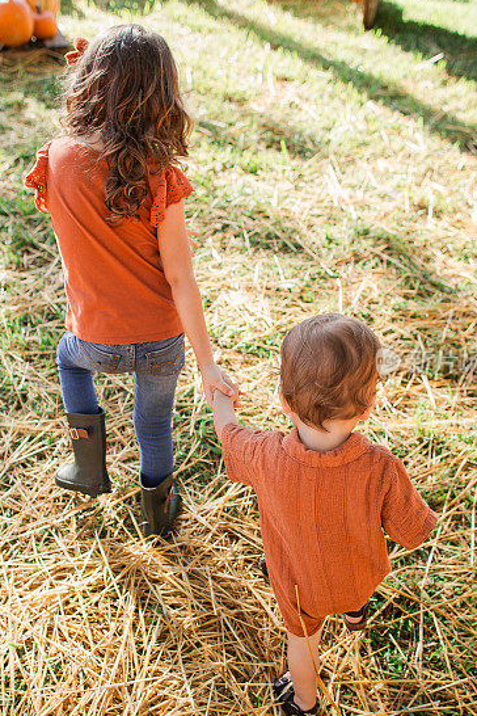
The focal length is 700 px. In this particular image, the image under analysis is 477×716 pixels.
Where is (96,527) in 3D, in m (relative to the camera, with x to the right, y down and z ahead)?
(-0.48, 0.58, 2.39)

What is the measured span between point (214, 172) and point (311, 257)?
103 cm

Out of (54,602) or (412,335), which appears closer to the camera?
(54,602)

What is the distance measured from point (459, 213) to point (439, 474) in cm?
203

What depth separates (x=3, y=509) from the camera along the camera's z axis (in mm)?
2427

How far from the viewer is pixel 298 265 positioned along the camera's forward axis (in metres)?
3.59

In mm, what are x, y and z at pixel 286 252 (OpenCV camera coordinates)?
(252, -556, 3711)

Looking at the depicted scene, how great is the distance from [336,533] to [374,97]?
4558 millimetres

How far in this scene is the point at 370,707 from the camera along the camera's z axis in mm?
1921

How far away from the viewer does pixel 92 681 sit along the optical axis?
6.39 feet

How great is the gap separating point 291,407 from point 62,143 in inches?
35.2

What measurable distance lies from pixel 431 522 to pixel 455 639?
2.63 feet

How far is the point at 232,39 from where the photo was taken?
20.0 feet

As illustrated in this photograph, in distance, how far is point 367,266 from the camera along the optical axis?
3.60m

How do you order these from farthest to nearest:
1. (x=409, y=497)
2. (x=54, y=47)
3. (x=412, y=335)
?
(x=54, y=47) > (x=412, y=335) > (x=409, y=497)

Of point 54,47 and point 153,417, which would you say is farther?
point 54,47

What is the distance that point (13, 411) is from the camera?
2.79 metres

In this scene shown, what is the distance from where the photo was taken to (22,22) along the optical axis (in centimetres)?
536

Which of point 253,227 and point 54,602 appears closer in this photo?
point 54,602

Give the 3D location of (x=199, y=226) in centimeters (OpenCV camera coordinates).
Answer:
(-21, -72, 384)

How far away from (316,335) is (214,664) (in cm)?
114

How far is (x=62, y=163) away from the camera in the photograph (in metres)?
1.72

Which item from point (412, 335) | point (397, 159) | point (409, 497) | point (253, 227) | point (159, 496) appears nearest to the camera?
point (409, 497)
